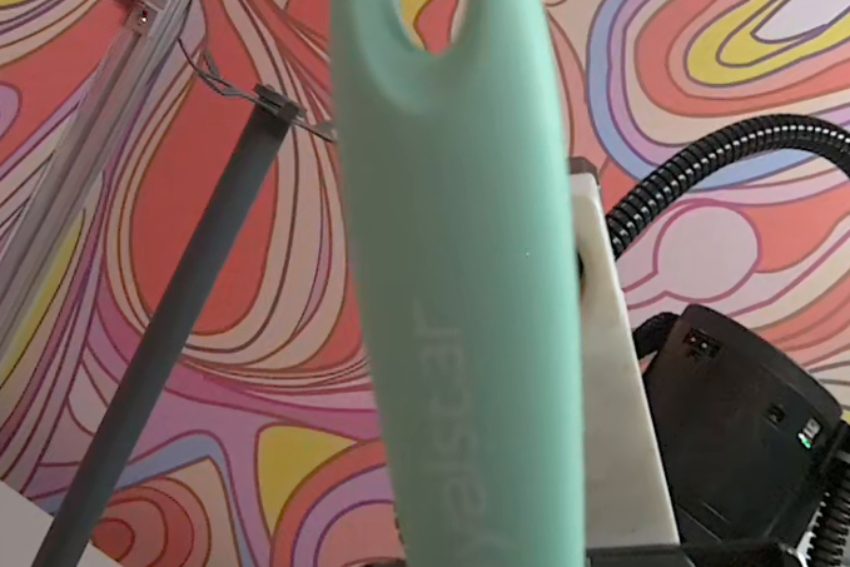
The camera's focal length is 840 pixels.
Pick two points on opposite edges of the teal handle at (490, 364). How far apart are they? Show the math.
Physical size ≈ 1.8 cm
Opposite edges: (374, 380), (580, 353)
Size in the image = √((580 − 374)² + (380 − 353)²) = 208 px
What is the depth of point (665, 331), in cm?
26.5
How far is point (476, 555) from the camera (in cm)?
7.7
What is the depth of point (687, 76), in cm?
77.7
